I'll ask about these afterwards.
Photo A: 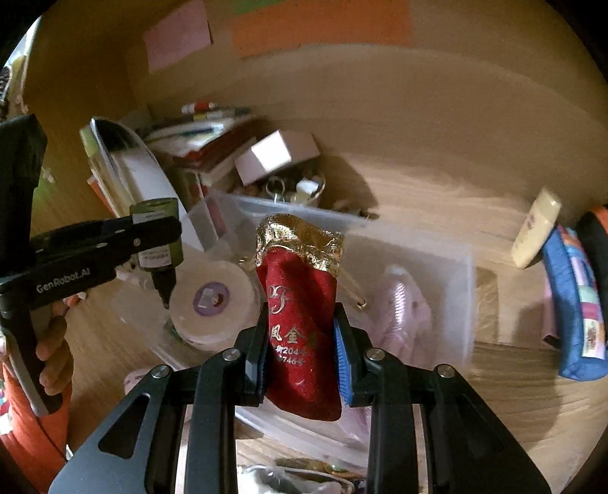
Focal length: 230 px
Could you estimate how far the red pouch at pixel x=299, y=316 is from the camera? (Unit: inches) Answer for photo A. 3.6in.
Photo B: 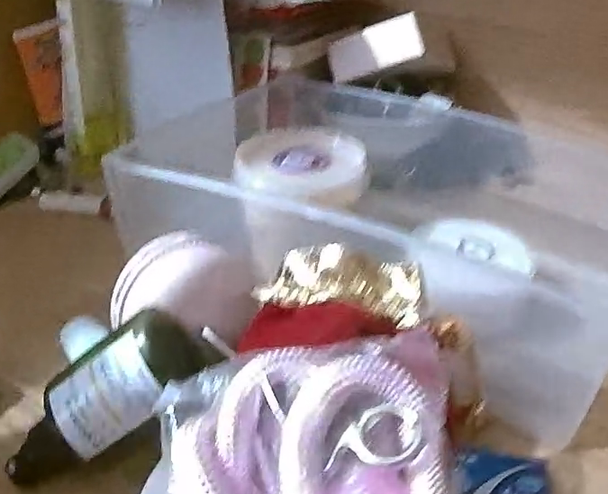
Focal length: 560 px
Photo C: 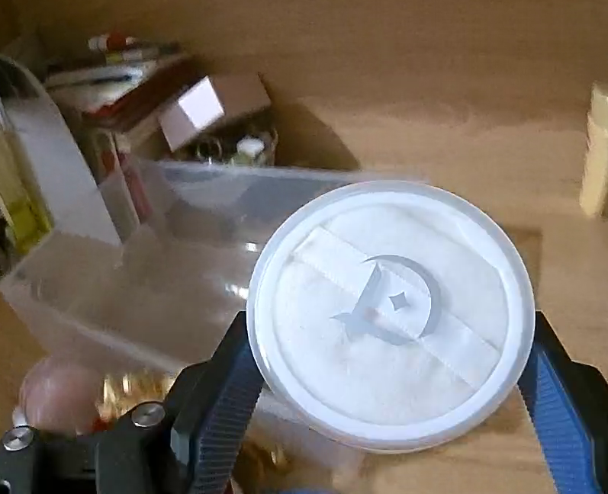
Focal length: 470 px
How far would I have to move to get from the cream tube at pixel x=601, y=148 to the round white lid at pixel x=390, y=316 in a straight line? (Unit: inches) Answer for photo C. 10.3in.
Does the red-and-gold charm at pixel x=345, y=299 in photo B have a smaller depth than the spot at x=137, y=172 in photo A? Yes.
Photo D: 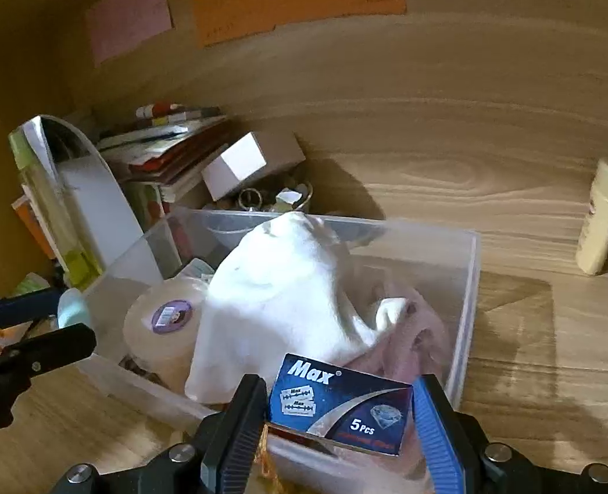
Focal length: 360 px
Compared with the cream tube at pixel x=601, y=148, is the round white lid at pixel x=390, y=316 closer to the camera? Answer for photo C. Yes.
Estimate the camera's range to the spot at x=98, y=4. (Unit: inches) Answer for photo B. 15.6in.
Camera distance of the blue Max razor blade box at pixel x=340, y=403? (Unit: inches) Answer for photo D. 4.3in.
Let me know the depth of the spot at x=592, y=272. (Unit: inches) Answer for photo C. 10.7in.
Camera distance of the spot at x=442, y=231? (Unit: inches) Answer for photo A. 10.3in.
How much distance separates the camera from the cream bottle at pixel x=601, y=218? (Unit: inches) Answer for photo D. 8.3in.
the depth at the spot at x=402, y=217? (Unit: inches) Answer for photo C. 4.2in.
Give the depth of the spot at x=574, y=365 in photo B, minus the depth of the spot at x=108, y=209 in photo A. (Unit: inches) -5.3in.
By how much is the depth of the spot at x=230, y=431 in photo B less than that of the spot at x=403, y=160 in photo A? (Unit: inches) 3.7in.
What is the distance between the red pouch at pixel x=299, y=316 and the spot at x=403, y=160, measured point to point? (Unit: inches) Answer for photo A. 8.9in.
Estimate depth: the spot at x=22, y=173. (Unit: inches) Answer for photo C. 16.7in.
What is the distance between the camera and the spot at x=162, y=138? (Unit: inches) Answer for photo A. 8.9in.
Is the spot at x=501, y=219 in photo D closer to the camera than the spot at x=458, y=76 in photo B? Yes.
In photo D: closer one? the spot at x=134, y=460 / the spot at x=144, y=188 The spot at x=134, y=460.
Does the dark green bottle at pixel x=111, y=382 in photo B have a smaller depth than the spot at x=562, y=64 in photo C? Yes.
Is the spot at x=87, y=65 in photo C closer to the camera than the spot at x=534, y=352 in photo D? No.
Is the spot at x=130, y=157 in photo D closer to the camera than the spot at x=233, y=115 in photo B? Yes.
